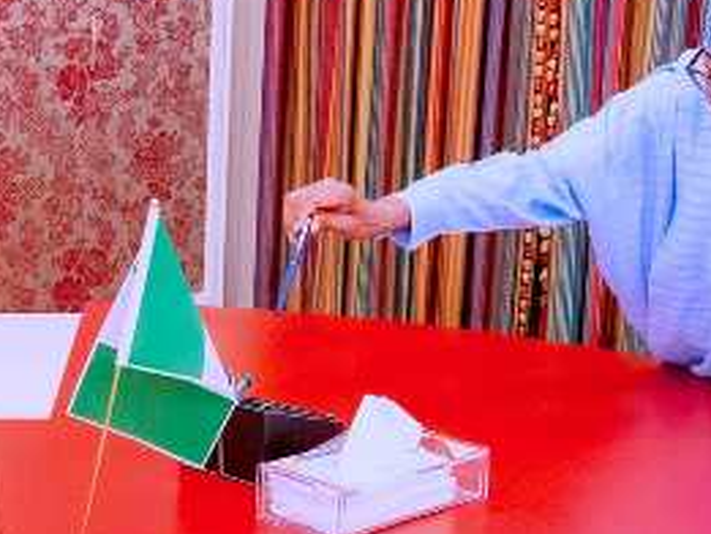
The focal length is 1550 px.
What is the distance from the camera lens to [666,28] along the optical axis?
12.6 feet

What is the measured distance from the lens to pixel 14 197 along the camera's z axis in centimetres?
474

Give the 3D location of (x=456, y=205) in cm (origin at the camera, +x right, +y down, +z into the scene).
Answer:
(15, -9, 239)

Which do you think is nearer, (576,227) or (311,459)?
(311,459)

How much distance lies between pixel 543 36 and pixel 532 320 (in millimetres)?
793

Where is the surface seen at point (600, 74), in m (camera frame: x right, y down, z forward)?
(0.63, -0.50, 4.01)

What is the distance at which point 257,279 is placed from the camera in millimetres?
5147

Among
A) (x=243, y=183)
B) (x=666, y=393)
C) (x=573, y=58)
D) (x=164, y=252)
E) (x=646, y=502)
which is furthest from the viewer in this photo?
(x=243, y=183)

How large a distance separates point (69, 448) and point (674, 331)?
915 mm

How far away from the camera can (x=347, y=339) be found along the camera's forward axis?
7.84 ft

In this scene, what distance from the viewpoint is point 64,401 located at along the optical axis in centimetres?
199

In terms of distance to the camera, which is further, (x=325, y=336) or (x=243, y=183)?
(x=243, y=183)

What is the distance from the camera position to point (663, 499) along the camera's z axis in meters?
1.73

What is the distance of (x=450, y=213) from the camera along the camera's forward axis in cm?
238

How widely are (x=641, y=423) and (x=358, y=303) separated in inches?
113

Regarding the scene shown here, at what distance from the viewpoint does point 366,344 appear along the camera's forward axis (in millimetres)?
2365

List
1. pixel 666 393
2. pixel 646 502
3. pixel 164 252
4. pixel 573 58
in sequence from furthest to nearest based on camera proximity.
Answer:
pixel 573 58, pixel 666 393, pixel 646 502, pixel 164 252

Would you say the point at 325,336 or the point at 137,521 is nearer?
the point at 137,521

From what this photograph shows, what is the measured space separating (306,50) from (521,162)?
2.57 metres

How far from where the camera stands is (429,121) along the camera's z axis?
14.7ft

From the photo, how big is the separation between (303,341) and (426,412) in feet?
1.29

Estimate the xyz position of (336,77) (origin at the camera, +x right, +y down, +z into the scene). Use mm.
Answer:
(-59, -583, 4741)

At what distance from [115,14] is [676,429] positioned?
3.21m
